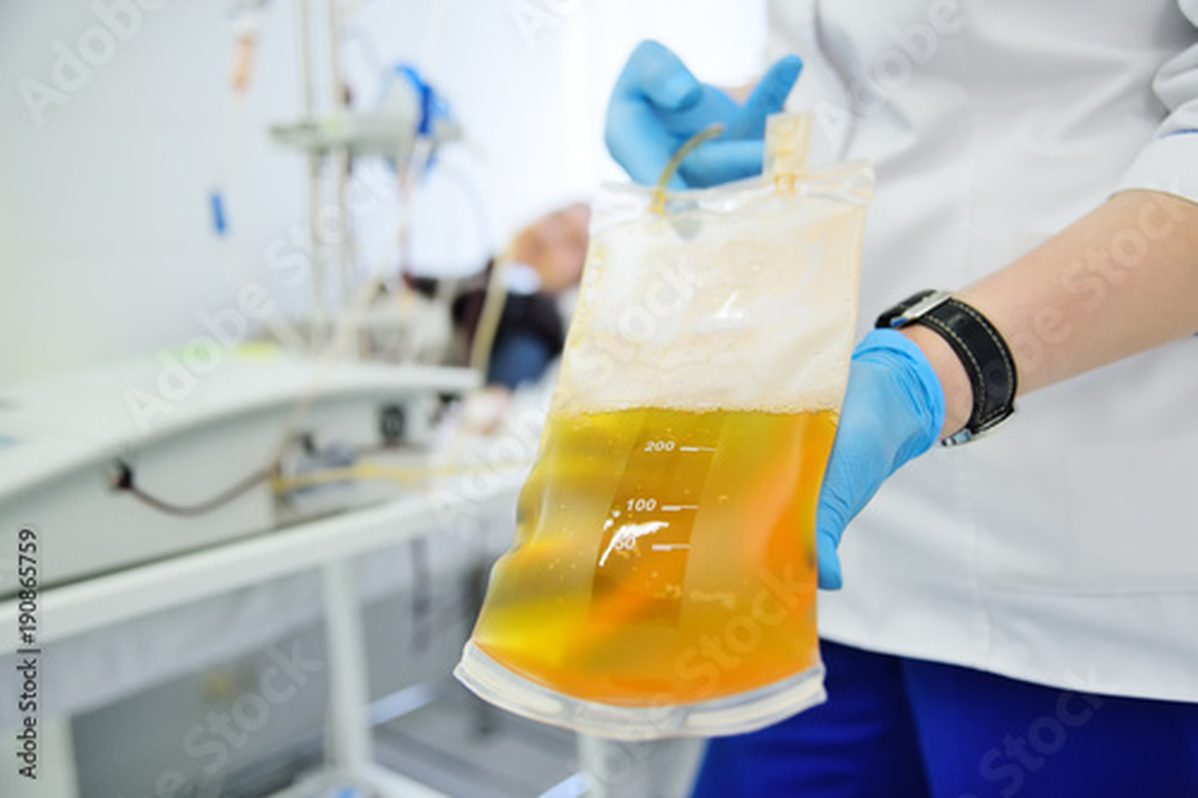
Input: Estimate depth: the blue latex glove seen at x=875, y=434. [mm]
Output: Relative to the camera, the blue latex glove seen at x=875, y=434 sits at a depth of 411 millimeters.
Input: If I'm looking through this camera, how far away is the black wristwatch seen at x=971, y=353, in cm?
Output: Seen from the camera, the black wristwatch seen at x=971, y=353 lies at a depth of 43.5 centimeters.
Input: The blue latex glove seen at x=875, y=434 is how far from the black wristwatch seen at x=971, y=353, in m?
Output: The black wristwatch seen at x=971, y=353 and the blue latex glove seen at x=875, y=434 are 0.056 meters apart.
